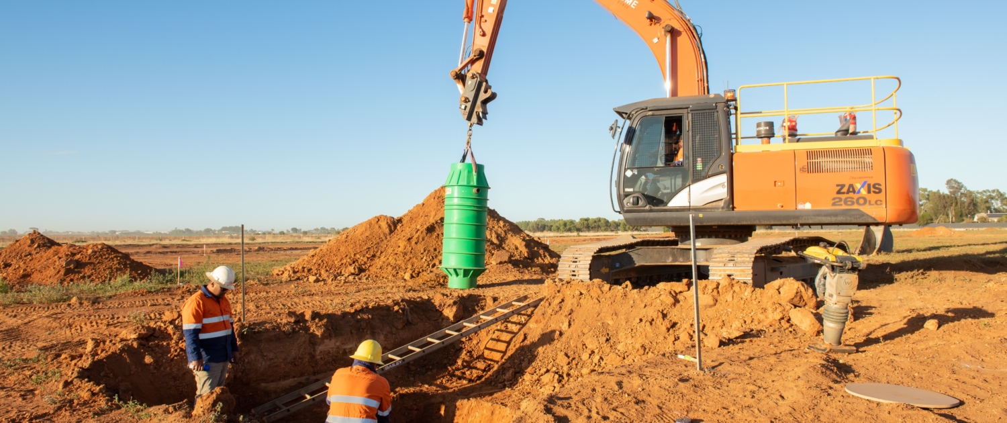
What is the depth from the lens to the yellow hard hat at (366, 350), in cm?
505.5
